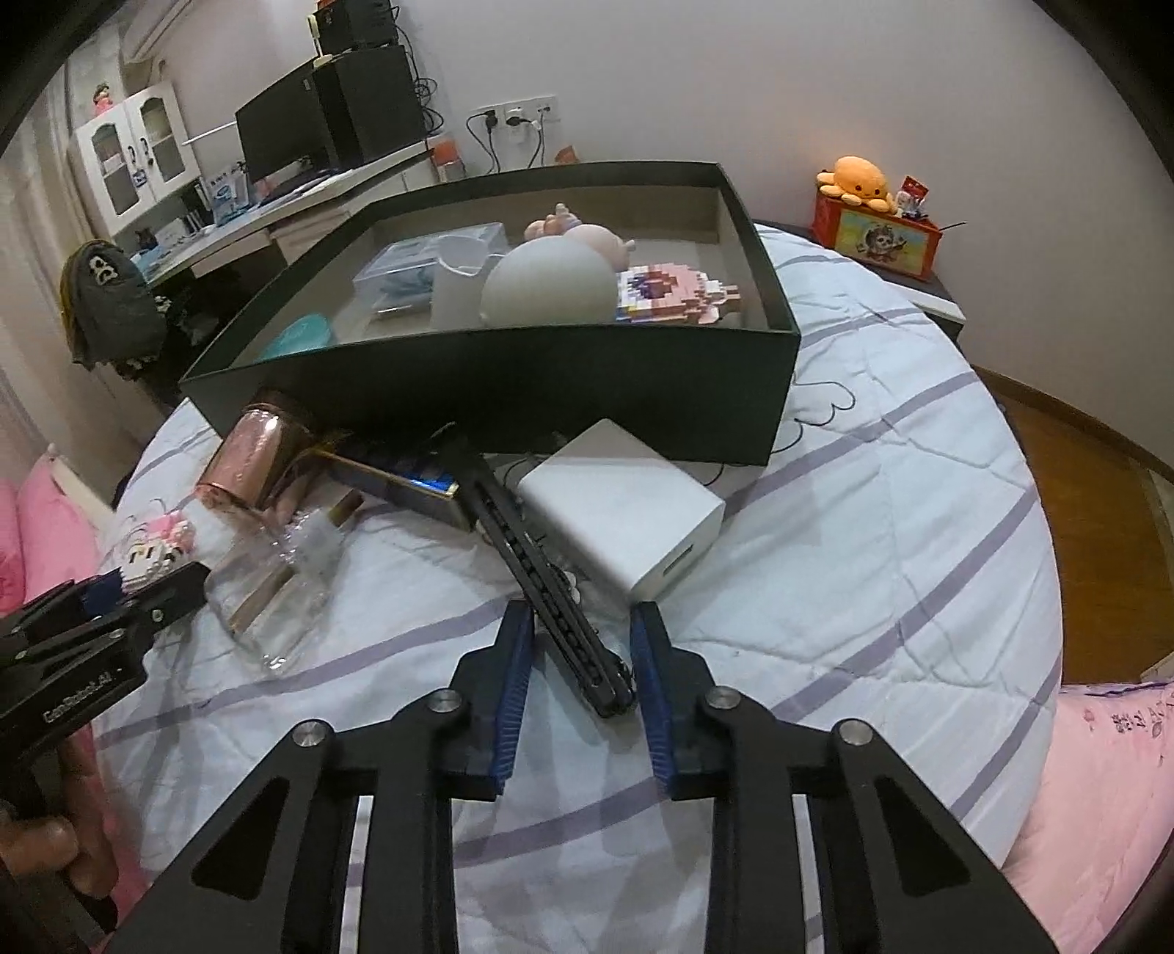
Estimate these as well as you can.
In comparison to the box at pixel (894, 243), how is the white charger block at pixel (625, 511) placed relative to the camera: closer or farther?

closer

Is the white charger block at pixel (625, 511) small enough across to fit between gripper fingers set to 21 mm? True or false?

false

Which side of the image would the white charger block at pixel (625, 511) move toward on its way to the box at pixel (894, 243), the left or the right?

right

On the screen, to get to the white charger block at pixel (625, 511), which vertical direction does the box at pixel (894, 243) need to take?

down

